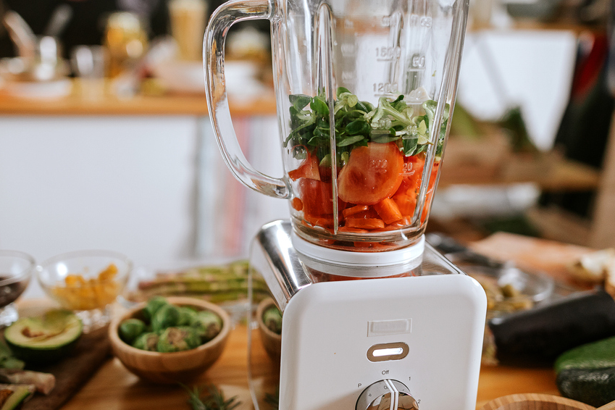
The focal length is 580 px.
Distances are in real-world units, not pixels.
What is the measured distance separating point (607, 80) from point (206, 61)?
215 cm

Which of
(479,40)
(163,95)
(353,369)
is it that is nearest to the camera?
(353,369)

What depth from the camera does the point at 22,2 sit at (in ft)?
7.64

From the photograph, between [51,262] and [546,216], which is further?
[546,216]

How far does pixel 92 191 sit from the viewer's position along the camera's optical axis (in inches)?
79.7

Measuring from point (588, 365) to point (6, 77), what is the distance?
223cm

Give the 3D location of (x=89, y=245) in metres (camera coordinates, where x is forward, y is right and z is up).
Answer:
(2.08, -0.79, -0.15)

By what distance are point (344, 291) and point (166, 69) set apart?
1834 mm

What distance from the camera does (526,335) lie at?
0.83 m

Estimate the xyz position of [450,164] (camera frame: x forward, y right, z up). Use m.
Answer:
(2.15, 0.52, 0.15)

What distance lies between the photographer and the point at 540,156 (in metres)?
2.26

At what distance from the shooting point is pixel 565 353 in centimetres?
84

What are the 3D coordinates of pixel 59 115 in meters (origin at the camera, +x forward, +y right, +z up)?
(1.93, -0.83, 0.30)

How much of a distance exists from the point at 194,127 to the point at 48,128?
1.60ft

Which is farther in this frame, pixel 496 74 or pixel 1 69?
pixel 496 74

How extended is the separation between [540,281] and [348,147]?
0.60 m

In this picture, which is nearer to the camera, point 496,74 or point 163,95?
point 163,95

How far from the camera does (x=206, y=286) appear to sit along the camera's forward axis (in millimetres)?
953

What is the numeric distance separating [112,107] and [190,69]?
0.37 meters

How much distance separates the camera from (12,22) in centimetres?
232

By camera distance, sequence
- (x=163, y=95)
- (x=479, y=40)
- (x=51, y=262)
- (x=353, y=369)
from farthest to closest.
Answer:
(x=479, y=40) > (x=163, y=95) > (x=51, y=262) > (x=353, y=369)

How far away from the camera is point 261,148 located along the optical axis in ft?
7.13

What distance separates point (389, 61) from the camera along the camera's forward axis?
666 mm
